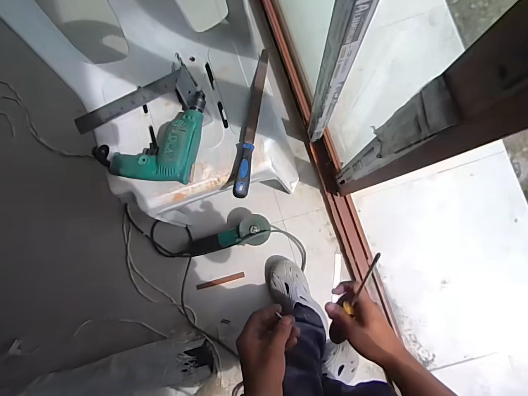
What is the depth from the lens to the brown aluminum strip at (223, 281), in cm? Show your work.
Opposite edges: (196, 288), (244, 274)
Real size across the view: about 17.2 cm
Size in the image = sqrt((244 - 196)^2 + (288 - 274)^2) = 50 px
Focal length: about 320 px
Distance = focal length * real size / size in the image = 320 * 17.2 / 50 = 110.1 cm
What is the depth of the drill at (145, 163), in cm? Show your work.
Opposite edges: (92, 154), (204, 95)
Real size across the view: about 24.8 cm
Size in the image = sqrt((204 - 92)^2 + (154 - 95)^2) = 127 px
Distance = focal length * real size / size in the image = 320 * 24.8 / 127 = 62.5 cm
